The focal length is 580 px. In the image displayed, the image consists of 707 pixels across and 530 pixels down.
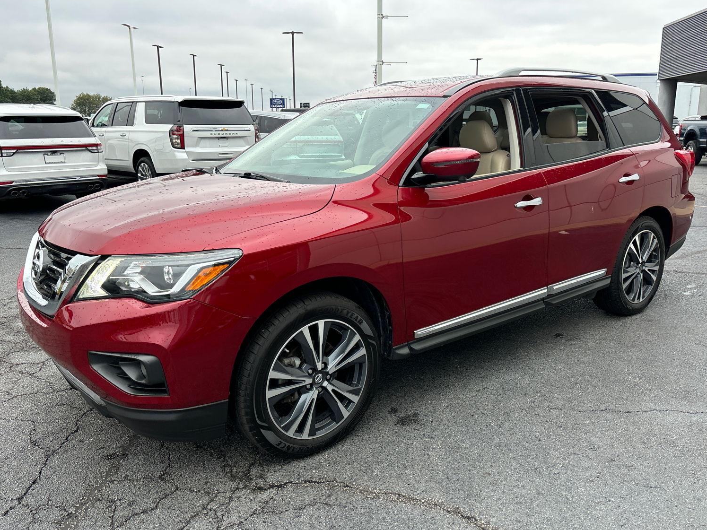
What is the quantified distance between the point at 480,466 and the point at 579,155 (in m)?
2.23

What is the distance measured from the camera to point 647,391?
335 centimetres

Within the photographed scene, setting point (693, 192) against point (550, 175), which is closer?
point (550, 175)

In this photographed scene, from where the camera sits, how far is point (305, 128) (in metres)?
3.80

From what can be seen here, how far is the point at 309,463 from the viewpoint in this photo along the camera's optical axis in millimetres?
2688

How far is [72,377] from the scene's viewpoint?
2.49 meters

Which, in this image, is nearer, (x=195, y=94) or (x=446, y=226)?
(x=446, y=226)

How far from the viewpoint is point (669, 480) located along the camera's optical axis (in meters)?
2.52

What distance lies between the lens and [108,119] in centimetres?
1243

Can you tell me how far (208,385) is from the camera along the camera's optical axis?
2314 mm

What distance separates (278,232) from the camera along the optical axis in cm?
243

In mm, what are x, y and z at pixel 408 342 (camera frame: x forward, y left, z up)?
(2999, -287, -402)

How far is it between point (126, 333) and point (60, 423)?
3.97 ft

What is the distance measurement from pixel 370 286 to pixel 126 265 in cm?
112

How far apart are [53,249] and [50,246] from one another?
2.0 inches

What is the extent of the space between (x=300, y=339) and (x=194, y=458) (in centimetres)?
79

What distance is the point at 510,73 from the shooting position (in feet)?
11.9

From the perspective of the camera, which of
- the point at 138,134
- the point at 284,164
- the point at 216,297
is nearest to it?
the point at 216,297

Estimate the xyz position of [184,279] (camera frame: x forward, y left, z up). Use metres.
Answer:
(2.22, 0.65, -0.05)

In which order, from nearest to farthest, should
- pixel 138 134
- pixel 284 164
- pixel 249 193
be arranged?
pixel 249 193 → pixel 284 164 → pixel 138 134

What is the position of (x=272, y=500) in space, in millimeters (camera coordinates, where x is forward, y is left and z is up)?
(2413, 338, -984)

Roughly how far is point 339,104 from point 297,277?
6.01 ft

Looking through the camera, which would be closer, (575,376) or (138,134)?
(575,376)
